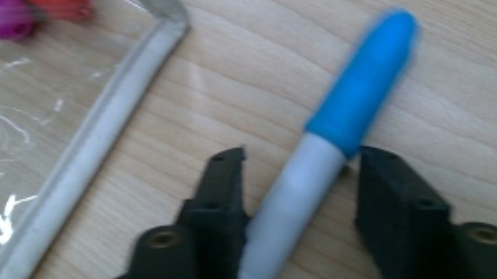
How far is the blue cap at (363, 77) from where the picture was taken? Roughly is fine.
approximately 11 cm
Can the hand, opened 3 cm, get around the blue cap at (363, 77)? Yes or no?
yes
